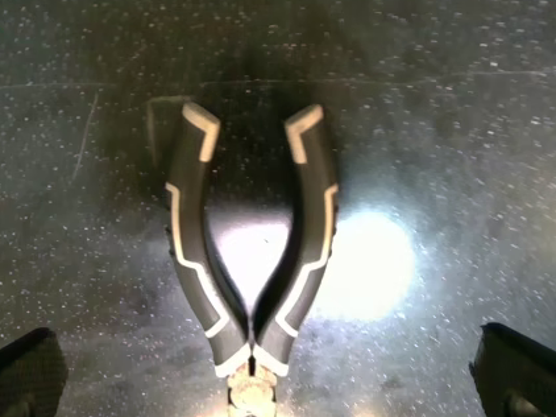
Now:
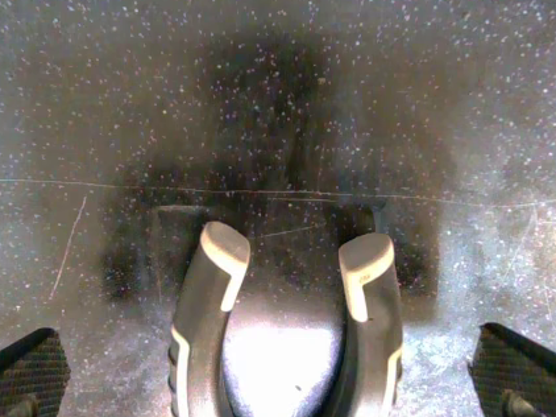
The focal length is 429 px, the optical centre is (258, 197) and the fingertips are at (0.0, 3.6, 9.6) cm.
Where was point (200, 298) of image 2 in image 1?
[185, 154]
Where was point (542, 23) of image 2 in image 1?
out of view
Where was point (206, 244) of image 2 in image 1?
[185, 112]
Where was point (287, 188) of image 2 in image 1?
[245, 78]
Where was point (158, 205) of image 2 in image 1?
[151, 97]
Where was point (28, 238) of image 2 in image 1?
[55, 129]
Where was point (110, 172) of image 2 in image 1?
[114, 73]
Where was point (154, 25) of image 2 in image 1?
out of view
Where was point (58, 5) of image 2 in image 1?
out of view
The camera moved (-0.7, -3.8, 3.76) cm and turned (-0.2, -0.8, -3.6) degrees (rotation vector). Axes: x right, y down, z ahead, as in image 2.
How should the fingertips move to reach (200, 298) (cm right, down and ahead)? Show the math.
Same point in image 1: (185, 154)
Lens distortion: small
Corrected for the turn = (185, 154) rotated by (0.2, 0.8, 3.6) degrees = (194, 148)
Disparity in y = 148 - 298 = -150 px
Pixels from centre = 148 - 197 = -49 px
Depth = (focal length * move down - pixels from centre * move ahead) / disparity = (429 * (-3.8) - (-49) * 3.76) / (-150) = (-1630.2 - (-184.24)) / (-150) = -1445.96 / (-150) = 9.6 cm
Right of the camera = (x - centre x) * depth / focal length = (200 - 258) * 9.6 / 429 = -1.3 cm
Down from the camera = (y - centre y) * depth / focal length = (298 - 197) * 9.6 / 429 = 2.3 cm
From the fingertips = (right, down, depth) - fingertips = (-1.3, 2.3, 9.6) - (0.0, 3.6, 9.6) = (-1.3, -1.3, 0.0) cm
Is that point where the fingertips would close? maybe
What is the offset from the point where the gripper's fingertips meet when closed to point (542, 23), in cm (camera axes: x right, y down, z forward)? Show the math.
Same point in image 1: out of view, so can't triangulate
Depth by eye: about 9.5 cm
Right of the camera = (x - centre x) * depth / focal length = (542 - 258) * 9.5 / 429 = 6.3 cm
Down from the camera = (y - centre y) * depth / focal length = (23 - 197) * 9.5 / 429 = -3.9 cm
From the fingertips = (right, down, depth) - fingertips = (6.3, -3.9, 9.5) - (0.0, 3.6, 9.6) = (6.3, -7.5, -0.1) cm
Is that point where the fingertips would close? no
